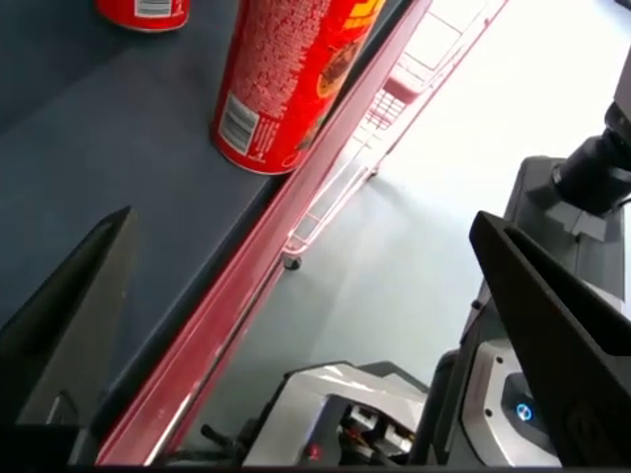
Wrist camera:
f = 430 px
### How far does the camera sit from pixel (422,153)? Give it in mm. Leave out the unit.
1886

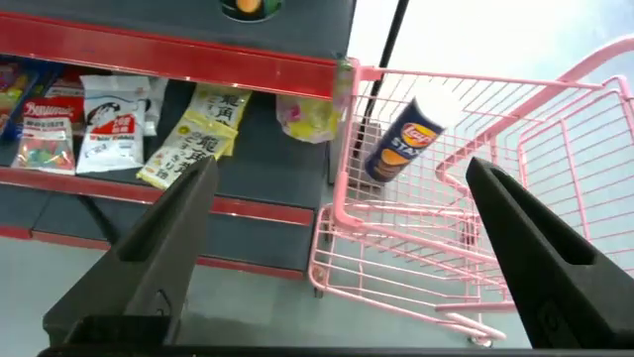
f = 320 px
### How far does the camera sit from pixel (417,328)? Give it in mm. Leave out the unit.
1079

